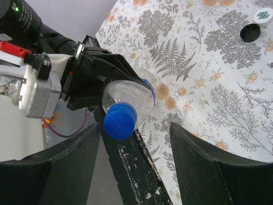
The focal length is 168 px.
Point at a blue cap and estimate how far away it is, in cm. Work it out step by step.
Position in the image: (119, 121)
Edges: (114, 139), (124, 102)
Span in pixels = √((124 − 114)² + (139 − 102)²) = 38 px
Real span ≈ 3.6 cm
Distance from the camera = focal length × real span / span in pixels = 168 × 3.6 / 38 = 15.9 cm
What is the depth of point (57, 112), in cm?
85.2
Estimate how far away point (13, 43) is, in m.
0.196
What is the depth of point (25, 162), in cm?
6.0
